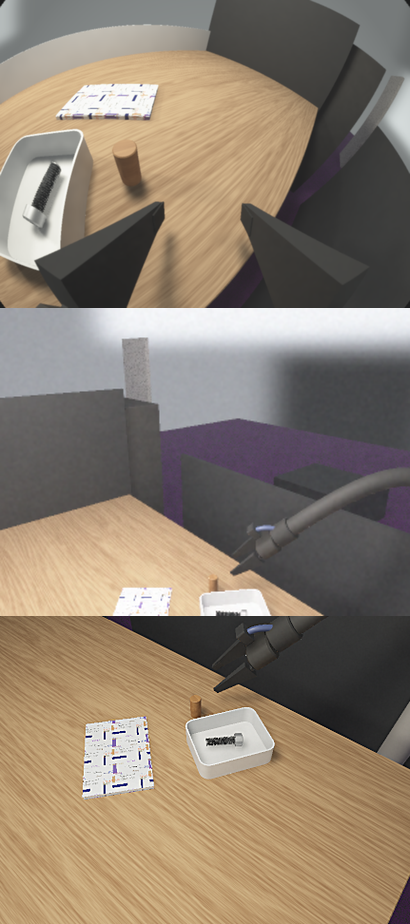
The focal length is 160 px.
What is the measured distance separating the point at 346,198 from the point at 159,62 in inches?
38.96

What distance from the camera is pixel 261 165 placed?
25.4 centimetres

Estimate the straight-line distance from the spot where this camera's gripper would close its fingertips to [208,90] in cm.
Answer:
37.1

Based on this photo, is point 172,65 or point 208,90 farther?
point 172,65

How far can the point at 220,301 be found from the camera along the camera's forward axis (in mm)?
501

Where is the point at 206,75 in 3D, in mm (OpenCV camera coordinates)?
(3, -282, 515)

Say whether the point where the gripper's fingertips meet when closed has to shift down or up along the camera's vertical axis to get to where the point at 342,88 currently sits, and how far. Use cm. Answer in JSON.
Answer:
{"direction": "up", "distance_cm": 39.7}

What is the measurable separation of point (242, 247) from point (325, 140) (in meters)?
0.92

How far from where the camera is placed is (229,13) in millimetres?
688

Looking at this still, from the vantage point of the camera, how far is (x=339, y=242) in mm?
333

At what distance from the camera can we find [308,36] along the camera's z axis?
1.645ft

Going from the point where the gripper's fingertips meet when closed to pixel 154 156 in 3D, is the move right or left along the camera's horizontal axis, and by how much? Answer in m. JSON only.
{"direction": "left", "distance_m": 0.071}

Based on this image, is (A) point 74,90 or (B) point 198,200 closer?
(B) point 198,200

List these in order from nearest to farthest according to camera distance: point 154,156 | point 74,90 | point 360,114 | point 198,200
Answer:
point 198,200
point 154,156
point 74,90
point 360,114

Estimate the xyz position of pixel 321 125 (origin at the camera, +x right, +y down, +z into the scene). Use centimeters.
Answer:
(67.6, -16.6, 72.7)

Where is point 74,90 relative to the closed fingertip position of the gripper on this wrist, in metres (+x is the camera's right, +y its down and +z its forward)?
(-0.364, -0.228, 0.172)

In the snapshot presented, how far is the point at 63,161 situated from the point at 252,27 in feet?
3.31

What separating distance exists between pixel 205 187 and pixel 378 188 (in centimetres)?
59.9

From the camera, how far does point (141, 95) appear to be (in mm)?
311

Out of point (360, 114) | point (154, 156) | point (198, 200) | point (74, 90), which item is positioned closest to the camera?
point (198, 200)

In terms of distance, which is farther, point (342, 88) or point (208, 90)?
point (342, 88)

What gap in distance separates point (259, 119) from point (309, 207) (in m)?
0.81

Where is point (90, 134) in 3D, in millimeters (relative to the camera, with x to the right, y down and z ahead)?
(-196, -34, 218)

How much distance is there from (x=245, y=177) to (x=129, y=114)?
0.23 meters

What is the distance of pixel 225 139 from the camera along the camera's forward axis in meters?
0.28

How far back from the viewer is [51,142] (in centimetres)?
15.0

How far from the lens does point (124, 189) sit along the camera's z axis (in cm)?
17.2
